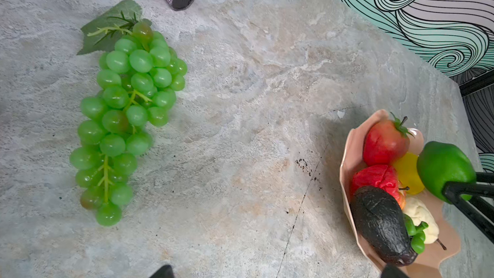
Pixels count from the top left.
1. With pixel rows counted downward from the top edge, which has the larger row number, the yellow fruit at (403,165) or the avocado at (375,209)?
the avocado
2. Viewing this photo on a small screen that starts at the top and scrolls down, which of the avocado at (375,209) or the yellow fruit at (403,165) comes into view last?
the avocado
